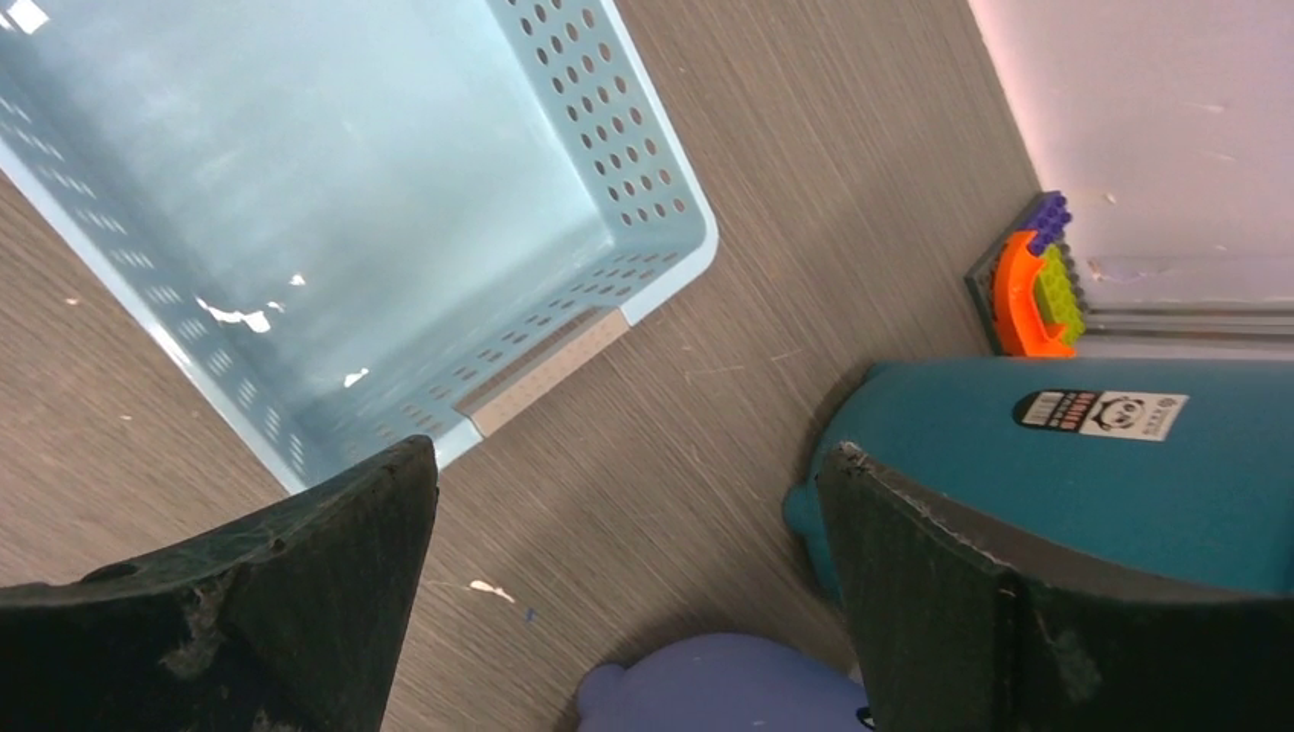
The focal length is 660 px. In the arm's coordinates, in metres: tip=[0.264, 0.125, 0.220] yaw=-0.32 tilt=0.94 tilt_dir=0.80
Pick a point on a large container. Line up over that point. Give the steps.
Large container: pixel (1116, 453)
Spot straight below the gripper: (450, 401)
Offset right in the image ≈ 0.250 m
Offset up in the image ≈ -0.024 m
Image right, in the arm's axes = (cos(yaw), sin(yaw)) = (cos(-0.32), sin(-0.32)) = (0.949, -0.315)
Image up, in the arm's axes = (-sin(yaw), cos(yaw)) = (0.315, 0.949)
Move = offset right × image right + offset up × image up = 0.250 × (0.949, -0.315) + (-0.024) × (0.315, 0.949) = (0.230, -0.102) m
New position = tip + move = (0.264, 0.125) + (0.230, -0.102) = (0.494, 0.023) m
Length of the move = √(0.230² + (-0.102)²) = 0.252 m
Lined up to begin with (within 0.02 m)? 0.252 ≥ 0.02, so no
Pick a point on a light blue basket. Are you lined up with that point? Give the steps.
Light blue basket: pixel (365, 186)
Spot straight below the gripper: (450, 401)
Offset right in the image ≈ -0.023 m
Offset up in the image ≈ 0.097 m
Image right, in the arm's axes = (cos(yaw), sin(yaw)) = (cos(-0.32), sin(-0.32)) = (0.949, -0.315)
Image up, in the arm's axes = (-sin(yaw), cos(yaw)) = (0.315, 0.949)
Move = offset right × image right + offset up × image up = -0.023 × (0.949, -0.315) + 0.097 × (0.315, 0.949) = (0.009, 0.099) m
New position = tip + move = (0.264, 0.125) + (0.009, 0.099) = (0.273, 0.224) m
Length of the move = √(0.009² + 0.099²) = 0.099 m
Lined up (within 0.02 m)? 0.099 ≥ 0.02, so no
